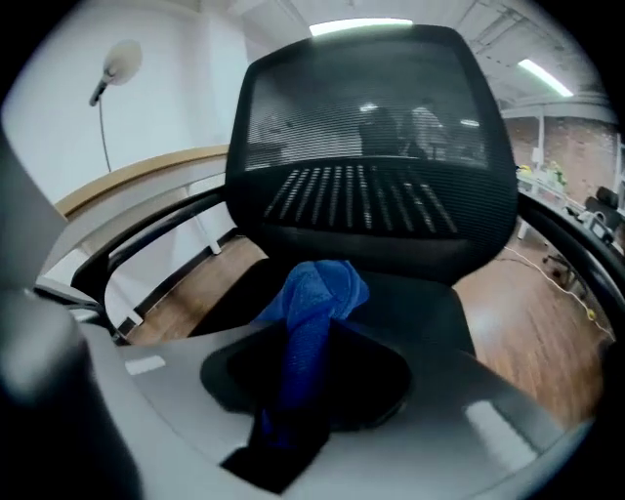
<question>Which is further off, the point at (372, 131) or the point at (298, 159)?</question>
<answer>the point at (298, 159)</answer>
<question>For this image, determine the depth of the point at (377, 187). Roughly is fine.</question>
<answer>19 centimetres</answer>
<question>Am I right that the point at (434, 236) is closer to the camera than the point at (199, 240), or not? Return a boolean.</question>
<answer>true</answer>
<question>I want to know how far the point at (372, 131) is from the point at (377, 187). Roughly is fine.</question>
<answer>8 centimetres</answer>
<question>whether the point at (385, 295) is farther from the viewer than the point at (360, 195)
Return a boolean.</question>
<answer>true</answer>
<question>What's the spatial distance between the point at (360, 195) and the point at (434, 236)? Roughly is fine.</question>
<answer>13 centimetres</answer>
